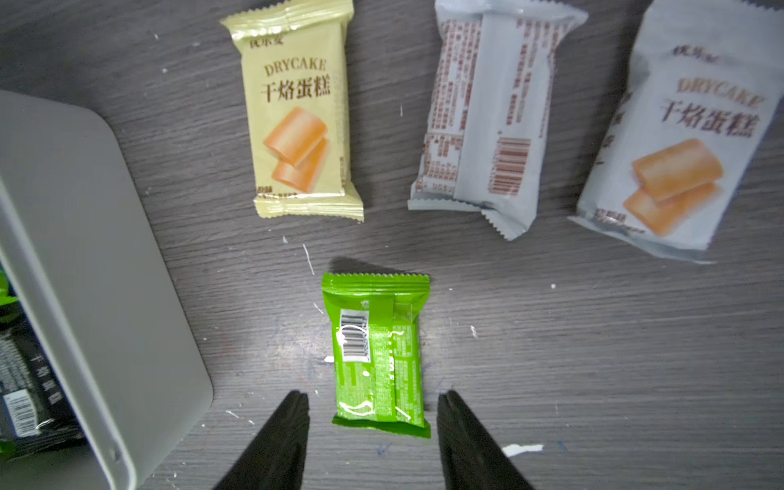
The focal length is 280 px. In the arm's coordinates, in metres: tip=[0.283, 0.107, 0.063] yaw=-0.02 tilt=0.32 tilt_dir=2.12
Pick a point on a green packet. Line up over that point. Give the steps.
Green packet: at (374, 303)
Going straight down, the gripper lands at: (397, 340)
Offset right in the picture: about -0.012 m
Offset up in the picture: about 0.015 m
Picture right, in the arm's axes = (cos(yaw), sin(yaw)) = (cos(-0.02), sin(-0.02)) = (1.000, -0.020)
Picture up, in the arm's axes = (-sin(yaw), cos(yaw)) = (0.020, 1.000)
Move = offset right * picture right + offset up * picture up = -0.012 * (1.000, -0.020) + 0.015 * (0.020, 1.000) = (-0.012, 0.015) m
New position = tip + move = (0.283, 0.107) + (-0.012, 0.015) = (0.271, 0.122) m
Length of the move = sqrt((-0.012)^2 + 0.015^2) = 0.019 m
Lined up before the move (within 0.02 m)? 0.019 < 0.02, so yes
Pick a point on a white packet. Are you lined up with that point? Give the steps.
White packet: at (695, 113)
Going straight down, the gripper lands at: (397, 340)
Offset right in the picture: about 0.108 m
Offset up in the picture: about 0.093 m
Picture right, in the arm's axes = (cos(yaw), sin(yaw)) = (cos(-0.02), sin(-0.02)) = (1.000, -0.020)
Picture up, in the arm's axes = (-sin(yaw), cos(yaw)) = (0.020, 1.000)
Move = offset right * picture right + offset up * picture up = 0.108 * (1.000, -0.020) + 0.093 * (0.020, 1.000) = (0.110, 0.091) m
New position = tip + move = (0.283, 0.107) + (0.110, 0.091) = (0.393, 0.198) m
Length of the move = sqrt(0.110^2 + 0.091^2) = 0.143 m
Lined up (within 0.02 m)? 0.143 >= 0.02, so no
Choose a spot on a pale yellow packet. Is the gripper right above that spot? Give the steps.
Pale yellow packet: at (290, 38)
Going straight down, the gripper lands at: (397, 340)
Offset right in the picture: about -0.045 m
Offset up in the picture: about 0.124 m
Picture right, in the arm's axes = (cos(yaw), sin(yaw)) = (cos(-0.02), sin(-0.02)) = (1.000, -0.020)
Picture up, in the arm's axes = (-sin(yaw), cos(yaw)) = (0.020, 1.000)
Move = offset right * picture right + offset up * picture up = -0.045 * (1.000, -0.020) + 0.124 * (0.020, 1.000) = (-0.043, 0.125) m
New position = tip + move = (0.283, 0.107) + (-0.043, 0.125) = (0.240, 0.232) m
Length of the move = sqrt((-0.043)^2 + 0.125^2) = 0.132 m
Lined up (within 0.02 m)? 0.132 >= 0.02, so no
